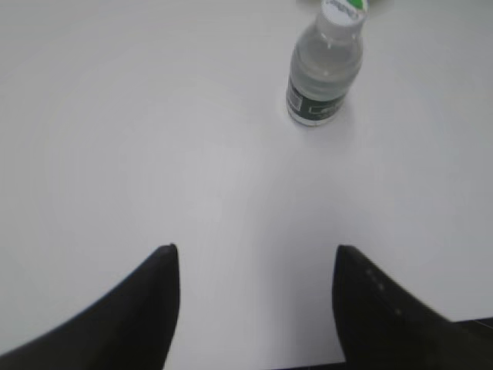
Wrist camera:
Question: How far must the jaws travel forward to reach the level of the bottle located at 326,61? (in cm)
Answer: around 20.6 cm

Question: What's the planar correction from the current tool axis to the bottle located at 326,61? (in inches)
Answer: 2.3 in to the right; 2.0 in up

